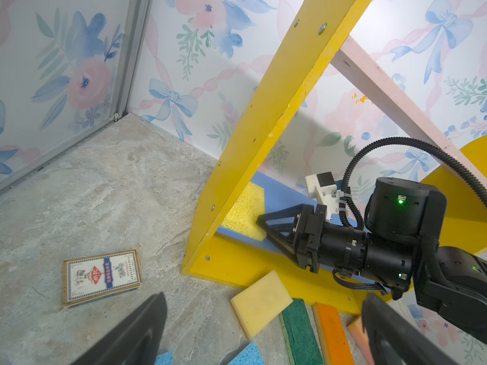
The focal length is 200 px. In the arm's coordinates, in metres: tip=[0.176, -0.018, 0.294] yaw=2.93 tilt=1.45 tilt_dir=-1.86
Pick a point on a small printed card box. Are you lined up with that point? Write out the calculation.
Small printed card box: pixel (102, 277)
Spot straight below the gripper: below the image
Error right in the image ≈ -0.099 m
Error up in the image ≈ 0.125 m
Image right, in the arm's axes = (cos(yaw), sin(yaw)) = (cos(2.93), sin(2.93)) = (-0.978, 0.210)
Image up, in the arm's axes = (-sin(yaw), cos(yaw)) = (-0.210, -0.978)
Move = error right * image right + error up * image up = -0.099 * (-0.978, 0.210) + 0.125 * (-0.210, -0.978) = (0.071, -0.143) m
Target = tip + move = (0.176, -0.018) + (0.071, -0.143) = (0.247, -0.161) m
Length of the move = sqrt(0.071^2 + (-0.143)^2) = 0.160 m
Lined up (within 0.02 m)? 0.160 >= 0.02, so no
